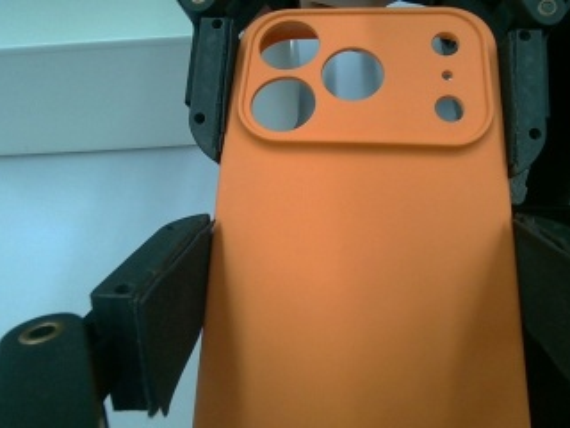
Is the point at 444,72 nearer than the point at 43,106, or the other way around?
the point at 444,72

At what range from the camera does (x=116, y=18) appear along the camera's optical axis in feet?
1.110

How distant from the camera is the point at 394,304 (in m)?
0.089

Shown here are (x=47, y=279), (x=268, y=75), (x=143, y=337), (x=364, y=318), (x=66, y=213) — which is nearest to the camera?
(x=143, y=337)

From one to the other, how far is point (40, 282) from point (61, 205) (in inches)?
2.27

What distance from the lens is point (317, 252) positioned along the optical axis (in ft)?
0.308

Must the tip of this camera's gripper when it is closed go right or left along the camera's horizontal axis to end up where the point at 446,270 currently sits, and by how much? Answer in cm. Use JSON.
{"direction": "right", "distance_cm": 1.9}

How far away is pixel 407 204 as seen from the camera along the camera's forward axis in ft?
0.311

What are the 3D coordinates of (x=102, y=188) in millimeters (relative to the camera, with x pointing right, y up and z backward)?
(-129, 18, -288)

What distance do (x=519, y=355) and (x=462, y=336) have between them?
1.3 cm

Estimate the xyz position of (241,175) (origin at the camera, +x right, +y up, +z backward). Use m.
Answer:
(-0.011, 0.010, -0.102)

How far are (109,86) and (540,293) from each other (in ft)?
0.820

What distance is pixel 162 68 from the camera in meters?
0.228

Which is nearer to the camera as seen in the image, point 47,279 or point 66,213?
point 47,279

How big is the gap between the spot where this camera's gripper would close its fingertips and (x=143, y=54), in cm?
17.4

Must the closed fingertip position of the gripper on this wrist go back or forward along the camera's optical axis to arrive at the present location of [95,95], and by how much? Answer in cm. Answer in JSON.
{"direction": "forward", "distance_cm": 13.9}

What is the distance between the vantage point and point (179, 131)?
0.275m

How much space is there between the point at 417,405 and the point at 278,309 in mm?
36

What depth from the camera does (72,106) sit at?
26.1 centimetres

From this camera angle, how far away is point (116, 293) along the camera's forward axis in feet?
0.212

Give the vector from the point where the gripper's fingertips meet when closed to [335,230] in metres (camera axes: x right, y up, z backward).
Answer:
(-0.007, 0.003, 0.018)

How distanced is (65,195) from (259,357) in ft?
0.848

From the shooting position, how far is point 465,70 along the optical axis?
0.332 feet

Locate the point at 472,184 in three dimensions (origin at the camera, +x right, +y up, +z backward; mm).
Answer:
(48, 7, -95)

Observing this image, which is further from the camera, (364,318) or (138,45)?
(138,45)

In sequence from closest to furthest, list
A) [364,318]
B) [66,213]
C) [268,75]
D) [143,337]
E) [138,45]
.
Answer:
[143,337] → [364,318] → [268,75] → [138,45] → [66,213]

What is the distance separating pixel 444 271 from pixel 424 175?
0.081 feet
